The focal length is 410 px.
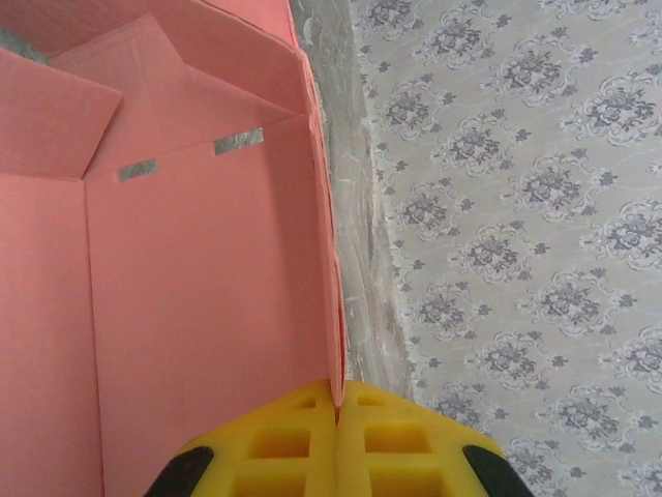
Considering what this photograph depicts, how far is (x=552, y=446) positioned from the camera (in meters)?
0.418

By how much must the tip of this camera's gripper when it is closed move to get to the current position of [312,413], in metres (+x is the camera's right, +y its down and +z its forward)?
(-0.005, -0.005, -0.018)

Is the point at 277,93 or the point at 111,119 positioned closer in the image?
the point at 277,93

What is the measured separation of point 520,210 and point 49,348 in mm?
407

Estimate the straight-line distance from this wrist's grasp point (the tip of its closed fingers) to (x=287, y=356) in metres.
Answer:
0.034

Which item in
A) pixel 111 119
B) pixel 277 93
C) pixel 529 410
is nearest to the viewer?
pixel 277 93

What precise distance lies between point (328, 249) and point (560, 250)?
1.255 feet

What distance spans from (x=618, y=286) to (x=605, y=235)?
1.95 inches

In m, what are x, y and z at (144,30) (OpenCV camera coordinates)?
(-0.063, -0.074, 0.135)

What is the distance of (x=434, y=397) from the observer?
1.548 ft

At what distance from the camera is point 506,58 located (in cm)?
40.6

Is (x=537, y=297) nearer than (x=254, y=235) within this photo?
No

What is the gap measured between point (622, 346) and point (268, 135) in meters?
0.413

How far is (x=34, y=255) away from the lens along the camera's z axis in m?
0.138

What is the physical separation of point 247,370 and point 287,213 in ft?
0.168

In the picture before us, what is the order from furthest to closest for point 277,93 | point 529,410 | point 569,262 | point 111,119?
point 529,410, point 569,262, point 111,119, point 277,93

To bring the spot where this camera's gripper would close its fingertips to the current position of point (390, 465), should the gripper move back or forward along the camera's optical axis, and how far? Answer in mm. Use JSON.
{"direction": "back", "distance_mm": 34}

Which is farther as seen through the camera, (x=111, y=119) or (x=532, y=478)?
(x=532, y=478)

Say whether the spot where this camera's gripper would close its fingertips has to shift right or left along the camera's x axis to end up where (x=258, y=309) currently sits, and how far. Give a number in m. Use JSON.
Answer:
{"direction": "left", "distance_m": 0.025}

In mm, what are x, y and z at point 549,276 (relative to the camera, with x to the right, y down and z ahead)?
(220, 28, 406)

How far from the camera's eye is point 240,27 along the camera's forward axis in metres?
0.103

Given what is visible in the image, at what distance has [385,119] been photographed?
1.539 feet

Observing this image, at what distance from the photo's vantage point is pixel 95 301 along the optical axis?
0.151 meters

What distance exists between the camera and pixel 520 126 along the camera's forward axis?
40.6 centimetres

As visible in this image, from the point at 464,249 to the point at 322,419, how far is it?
0.399m

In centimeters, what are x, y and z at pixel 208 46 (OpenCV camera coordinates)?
(-3.6, -5.8, 11.6)

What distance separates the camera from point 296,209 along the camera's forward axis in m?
0.124
